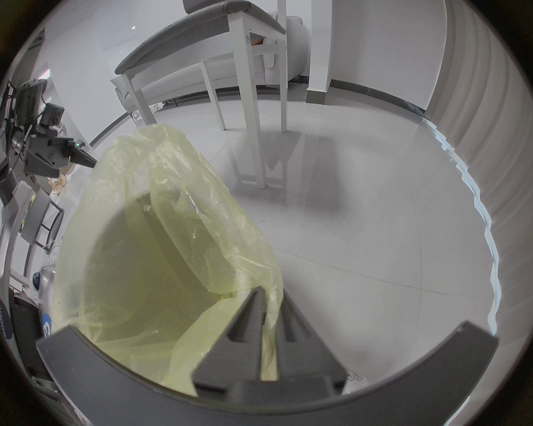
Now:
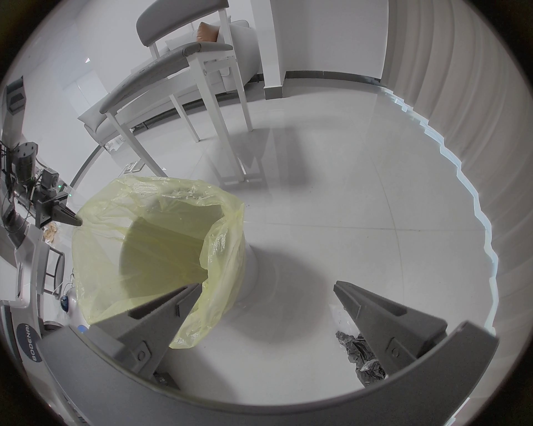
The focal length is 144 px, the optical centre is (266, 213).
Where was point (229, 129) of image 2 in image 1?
[261, 123]
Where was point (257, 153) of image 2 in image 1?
[286, 158]
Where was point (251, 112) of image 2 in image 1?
[288, 111]
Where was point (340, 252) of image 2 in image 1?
[358, 307]
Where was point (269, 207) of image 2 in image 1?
[287, 230]
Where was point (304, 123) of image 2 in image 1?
[345, 137]
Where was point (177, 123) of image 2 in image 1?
[207, 107]
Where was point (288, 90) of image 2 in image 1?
[331, 99]
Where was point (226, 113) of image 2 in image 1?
[262, 106]
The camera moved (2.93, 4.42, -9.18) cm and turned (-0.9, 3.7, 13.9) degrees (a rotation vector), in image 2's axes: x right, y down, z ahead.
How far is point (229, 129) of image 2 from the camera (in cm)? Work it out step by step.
Same point in image 1: (261, 123)
Lens distortion: too large to triangulate
Depth: about 77.2 cm
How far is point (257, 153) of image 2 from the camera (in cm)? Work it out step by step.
Same point in image 1: (286, 158)
Lens distortion: small
Without the rotation = (286, 158) rotated by (0.9, -3.7, -13.9) degrees = (263, 154)
Shift in x = 263 - 257 = 6 px, too small to triangulate
Depth: about 60.8 cm
